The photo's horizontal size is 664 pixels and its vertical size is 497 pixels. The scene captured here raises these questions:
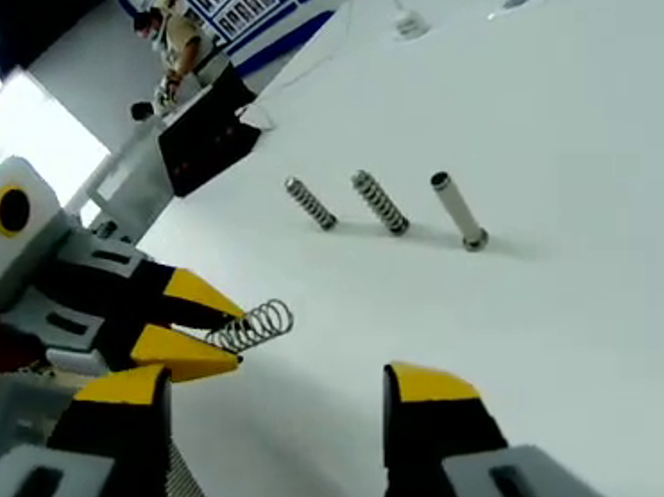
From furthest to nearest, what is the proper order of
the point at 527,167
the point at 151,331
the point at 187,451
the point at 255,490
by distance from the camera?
the point at 187,451
the point at 527,167
the point at 255,490
the point at 151,331

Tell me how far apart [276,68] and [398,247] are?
3653 mm

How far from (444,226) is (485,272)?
0.054 metres

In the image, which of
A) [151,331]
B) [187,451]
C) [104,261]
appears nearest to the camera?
[151,331]

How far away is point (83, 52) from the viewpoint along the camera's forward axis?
337.5 centimetres

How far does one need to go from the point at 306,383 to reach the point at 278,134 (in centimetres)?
45.1

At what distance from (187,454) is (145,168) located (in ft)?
4.479

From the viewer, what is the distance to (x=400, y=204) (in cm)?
29.6

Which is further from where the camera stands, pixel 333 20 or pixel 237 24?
pixel 237 24

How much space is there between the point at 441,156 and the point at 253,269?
0.211m

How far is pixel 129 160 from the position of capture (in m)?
1.331

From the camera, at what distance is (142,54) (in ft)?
12.601

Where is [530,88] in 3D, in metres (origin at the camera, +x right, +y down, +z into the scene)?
(0.174, -0.126, 0.268)

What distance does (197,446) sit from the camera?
25.7cm

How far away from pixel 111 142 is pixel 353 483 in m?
4.673

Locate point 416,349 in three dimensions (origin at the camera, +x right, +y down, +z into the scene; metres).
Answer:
(0.049, 0.059, 0.209)

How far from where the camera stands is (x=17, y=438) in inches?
8.00

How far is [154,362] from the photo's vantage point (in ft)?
0.493

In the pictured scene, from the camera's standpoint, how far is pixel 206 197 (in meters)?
0.628

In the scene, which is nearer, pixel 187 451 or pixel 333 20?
pixel 187 451

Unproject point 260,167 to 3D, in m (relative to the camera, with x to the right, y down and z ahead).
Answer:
(-0.107, -0.122, 0.550)

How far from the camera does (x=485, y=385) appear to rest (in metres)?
0.169

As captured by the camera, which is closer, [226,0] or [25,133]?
[226,0]
